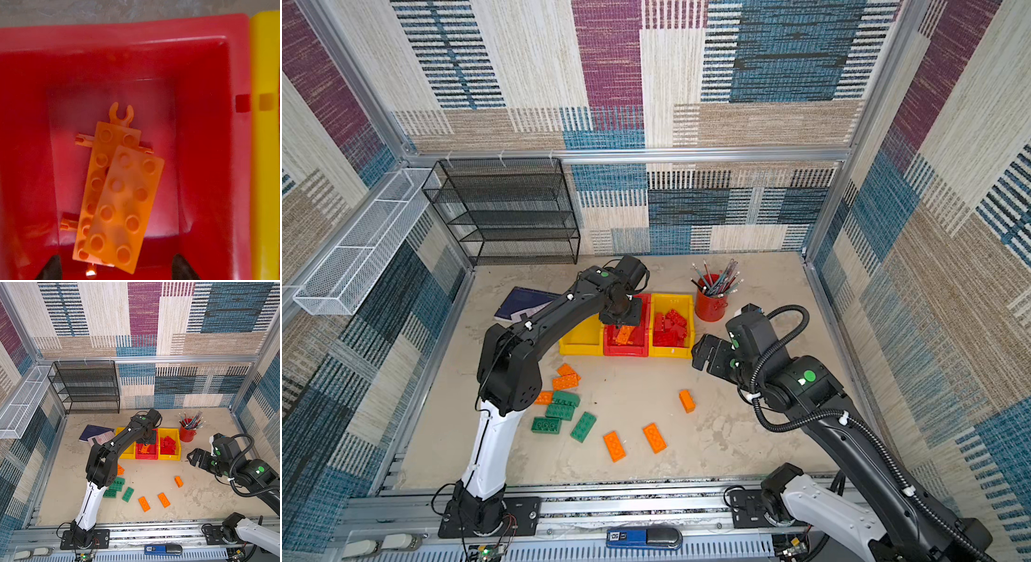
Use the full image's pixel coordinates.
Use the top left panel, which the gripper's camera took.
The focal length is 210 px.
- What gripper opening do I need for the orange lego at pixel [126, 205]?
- 1.3 inches
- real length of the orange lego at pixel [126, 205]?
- 2.8 inches
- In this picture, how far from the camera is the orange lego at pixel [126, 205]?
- 5.4 inches
